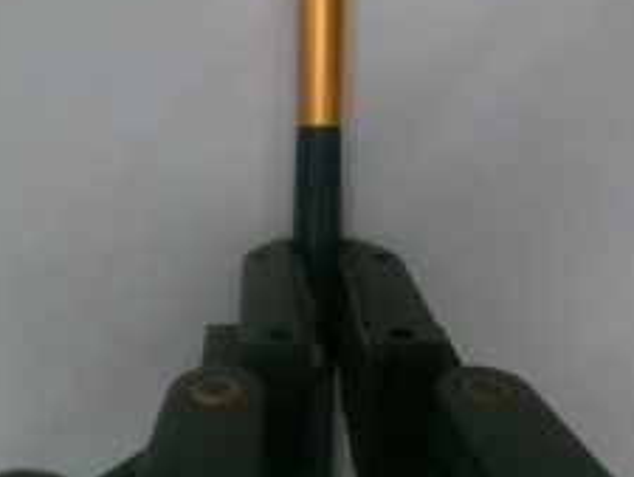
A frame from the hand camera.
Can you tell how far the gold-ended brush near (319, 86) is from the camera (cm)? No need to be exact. 10
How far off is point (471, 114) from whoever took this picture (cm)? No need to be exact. 11
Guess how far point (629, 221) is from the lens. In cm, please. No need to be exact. 11
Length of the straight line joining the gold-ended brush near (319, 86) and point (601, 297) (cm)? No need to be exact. 6
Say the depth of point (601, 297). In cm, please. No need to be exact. 11
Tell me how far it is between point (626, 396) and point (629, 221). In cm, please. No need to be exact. 3
